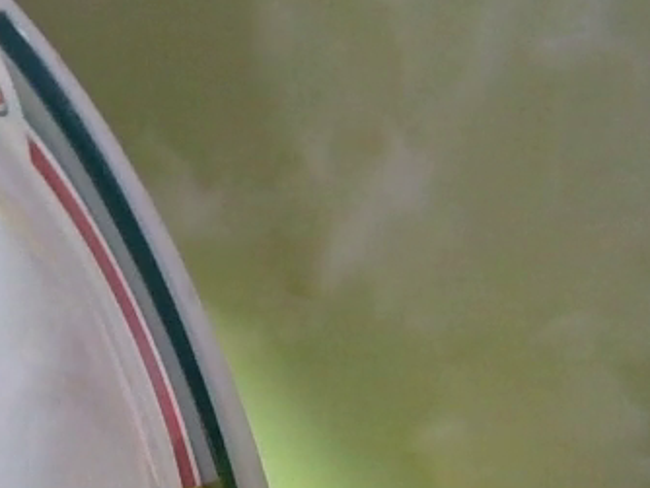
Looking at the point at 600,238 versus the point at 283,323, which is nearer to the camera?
the point at 600,238

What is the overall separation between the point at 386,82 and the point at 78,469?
89 millimetres

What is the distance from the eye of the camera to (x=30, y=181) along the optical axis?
0.370 ft

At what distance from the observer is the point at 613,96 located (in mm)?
77

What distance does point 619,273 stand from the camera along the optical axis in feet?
0.266

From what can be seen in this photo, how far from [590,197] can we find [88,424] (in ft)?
0.293

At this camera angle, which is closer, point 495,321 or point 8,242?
point 495,321

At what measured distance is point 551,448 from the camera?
0.090m

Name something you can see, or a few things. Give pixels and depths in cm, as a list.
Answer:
- table [559,121]: 8.0 cm

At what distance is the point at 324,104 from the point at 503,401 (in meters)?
0.041

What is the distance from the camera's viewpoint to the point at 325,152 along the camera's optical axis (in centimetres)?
9.4

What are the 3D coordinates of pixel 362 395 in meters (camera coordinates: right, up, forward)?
(0.005, -0.020, 0.101)

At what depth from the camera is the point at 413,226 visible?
0.091 m

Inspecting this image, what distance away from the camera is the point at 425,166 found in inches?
3.48

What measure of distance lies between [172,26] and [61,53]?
0.074 feet

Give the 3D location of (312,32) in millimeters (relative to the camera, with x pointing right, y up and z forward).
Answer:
(-2, 25, 91)

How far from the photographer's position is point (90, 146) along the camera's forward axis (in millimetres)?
77
